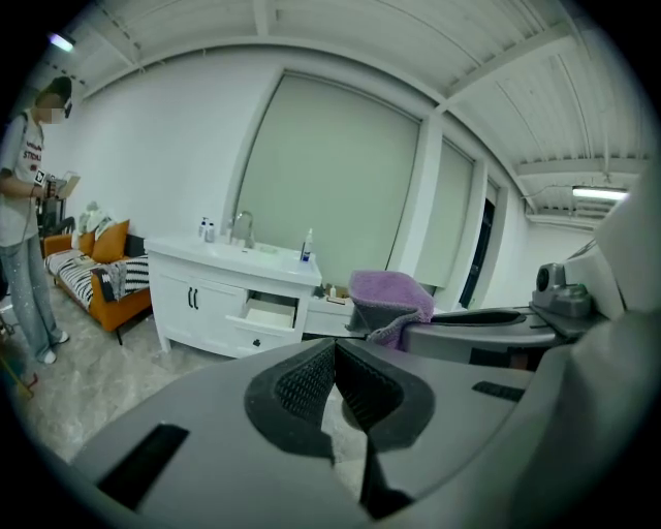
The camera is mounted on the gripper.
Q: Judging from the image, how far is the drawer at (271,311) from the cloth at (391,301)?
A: 813 mm
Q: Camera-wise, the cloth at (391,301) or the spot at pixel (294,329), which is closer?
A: The cloth at (391,301)
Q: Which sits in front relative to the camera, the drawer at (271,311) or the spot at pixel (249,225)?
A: The drawer at (271,311)
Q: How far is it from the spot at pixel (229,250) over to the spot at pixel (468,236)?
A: 2573 mm
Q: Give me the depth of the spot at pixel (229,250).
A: 959 mm
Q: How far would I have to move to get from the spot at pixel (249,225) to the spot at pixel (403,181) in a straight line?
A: 1497 mm
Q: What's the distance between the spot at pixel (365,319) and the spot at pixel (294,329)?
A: 798 mm
